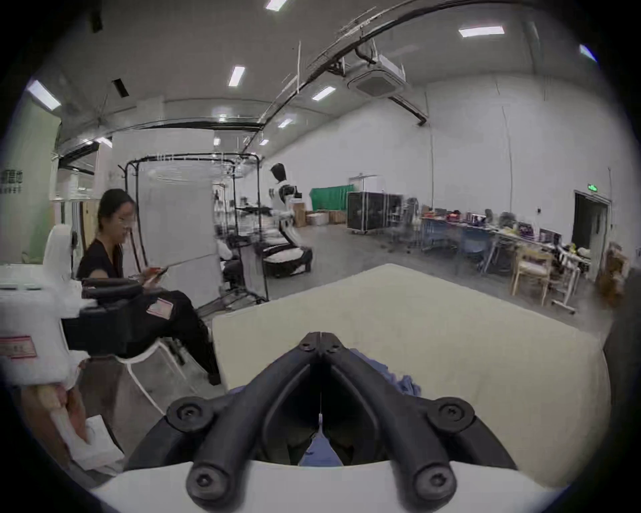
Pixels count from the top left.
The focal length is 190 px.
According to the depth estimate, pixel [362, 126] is 687 cm from the camera.
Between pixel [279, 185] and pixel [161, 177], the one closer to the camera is pixel [161, 177].
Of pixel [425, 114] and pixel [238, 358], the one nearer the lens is pixel [238, 358].
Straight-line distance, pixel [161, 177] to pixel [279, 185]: 146 cm.
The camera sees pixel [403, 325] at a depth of 79 cm.
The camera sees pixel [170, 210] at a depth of 124 cm.
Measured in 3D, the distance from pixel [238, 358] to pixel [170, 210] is 137 cm.
